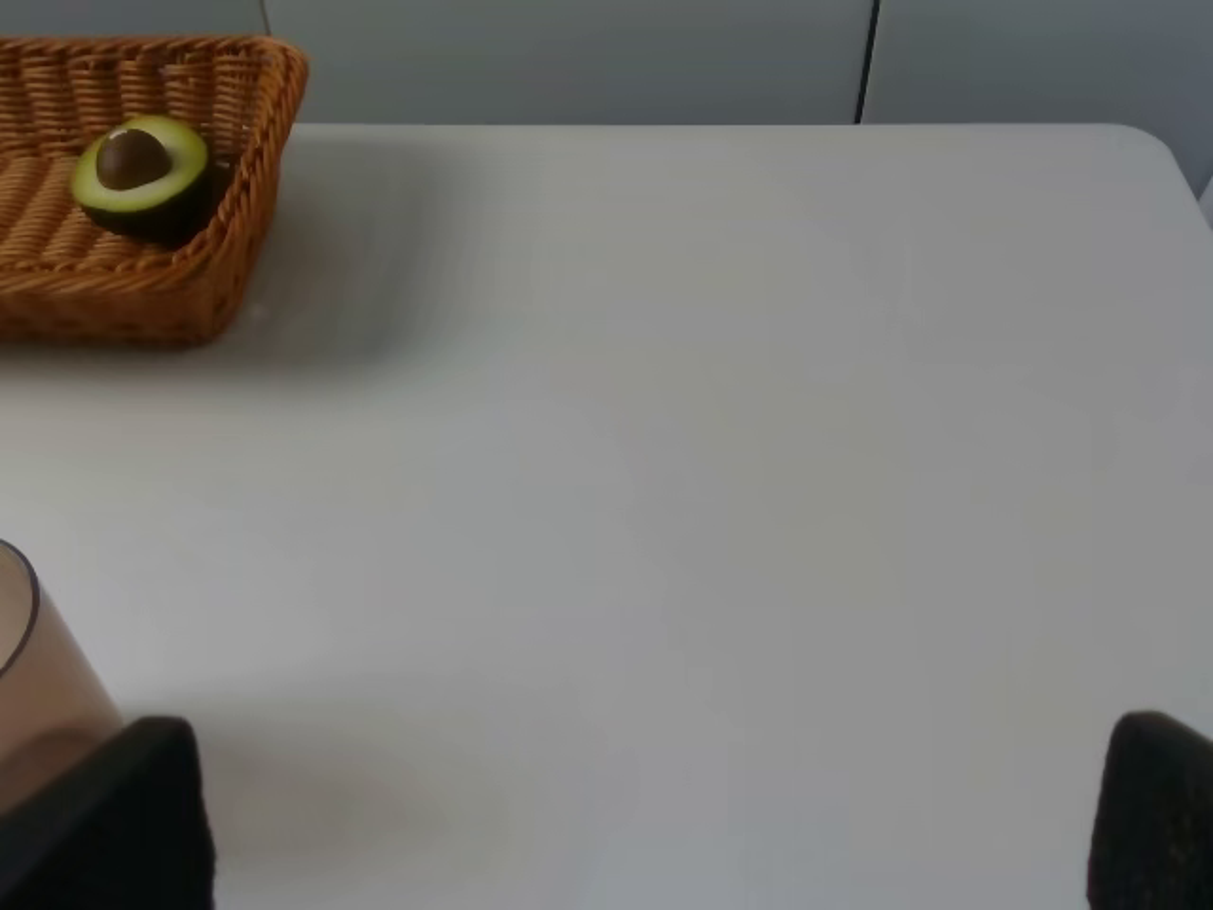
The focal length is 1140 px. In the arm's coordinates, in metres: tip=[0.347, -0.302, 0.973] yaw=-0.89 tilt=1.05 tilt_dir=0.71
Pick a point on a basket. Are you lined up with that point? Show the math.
Basket: pixel (114, 306)
Spot straight below the gripper: below the picture
Gap right in the picture: about -0.219 m
Gap up in the picture: about 0.302 m
Picture right, in the arm's axes = (cos(yaw), sin(yaw)) = (cos(-0.89), sin(-0.89)) = (0.629, -0.777)
Picture up, in the arm's axes = (-sin(yaw), cos(yaw)) = (0.777, 0.629)
Move = gap right * picture right + gap up * picture up = -0.219 * (0.629, -0.777) + 0.302 * (0.777, 0.629) = (0.097, 0.360) m
Target = tip + move = (0.347, -0.302) + (0.097, 0.360) = (0.444, 0.058) m
Distance to move = sqrt(0.097^2 + 0.360^2) = 0.373 m
Lined up (within 0.02 m)? 0.373 >= 0.02, so no
